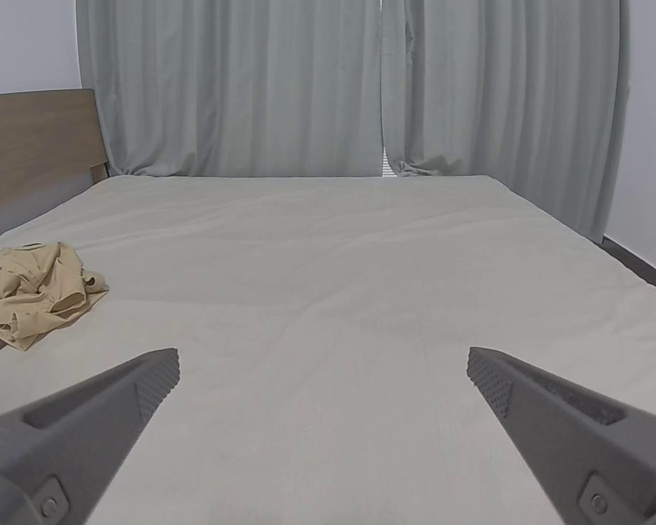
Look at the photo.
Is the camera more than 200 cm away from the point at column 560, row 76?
No
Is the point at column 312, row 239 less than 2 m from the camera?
Yes
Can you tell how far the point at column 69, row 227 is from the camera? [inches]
The depth is 33.5 in.
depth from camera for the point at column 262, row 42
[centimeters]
The point at column 262, row 42 sits about 112.4 cm away.
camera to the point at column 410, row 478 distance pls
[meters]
About 0.310 m from the camera.
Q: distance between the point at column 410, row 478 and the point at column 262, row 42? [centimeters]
approx 147.9 cm
